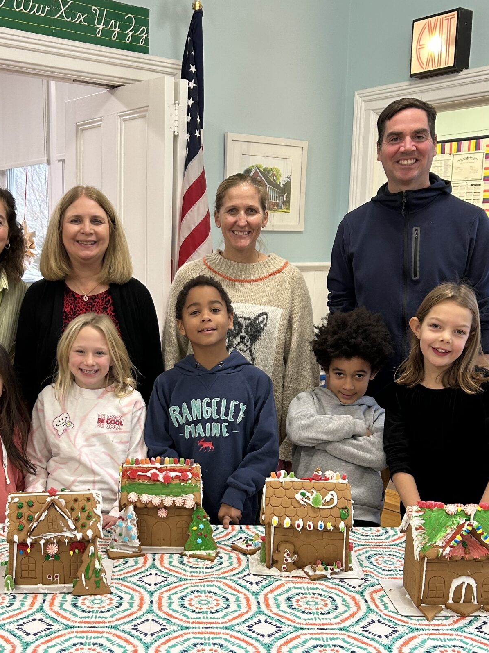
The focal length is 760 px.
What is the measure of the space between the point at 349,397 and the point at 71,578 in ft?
3.18

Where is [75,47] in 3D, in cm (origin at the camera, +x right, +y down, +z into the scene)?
(-77, -126, 353)

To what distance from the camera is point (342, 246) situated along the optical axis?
2520 millimetres

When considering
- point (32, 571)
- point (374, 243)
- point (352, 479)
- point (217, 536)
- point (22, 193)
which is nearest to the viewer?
point (32, 571)

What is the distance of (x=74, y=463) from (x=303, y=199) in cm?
296

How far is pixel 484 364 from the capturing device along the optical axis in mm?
2157

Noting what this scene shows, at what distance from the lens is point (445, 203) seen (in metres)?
2.35

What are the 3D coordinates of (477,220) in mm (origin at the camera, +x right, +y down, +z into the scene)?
(687, -309, 2340)

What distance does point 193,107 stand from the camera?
3.86 m

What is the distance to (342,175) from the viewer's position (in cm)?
475

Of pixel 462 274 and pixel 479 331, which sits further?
pixel 462 274

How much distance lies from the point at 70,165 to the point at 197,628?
346cm

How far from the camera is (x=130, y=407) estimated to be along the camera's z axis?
1.98 metres

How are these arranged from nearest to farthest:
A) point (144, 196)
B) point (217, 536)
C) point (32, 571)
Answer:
point (32, 571)
point (217, 536)
point (144, 196)

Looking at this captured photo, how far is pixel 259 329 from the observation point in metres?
2.31

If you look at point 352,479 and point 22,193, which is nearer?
point 352,479

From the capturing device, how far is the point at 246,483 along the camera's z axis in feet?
6.18

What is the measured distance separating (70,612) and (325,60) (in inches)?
155

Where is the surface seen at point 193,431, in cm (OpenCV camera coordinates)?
(-14, 28, 198)

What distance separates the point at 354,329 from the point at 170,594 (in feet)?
3.06

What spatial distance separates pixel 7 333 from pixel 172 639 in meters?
1.23

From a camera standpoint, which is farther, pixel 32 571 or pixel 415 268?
pixel 415 268

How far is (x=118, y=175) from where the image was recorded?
12.9 ft
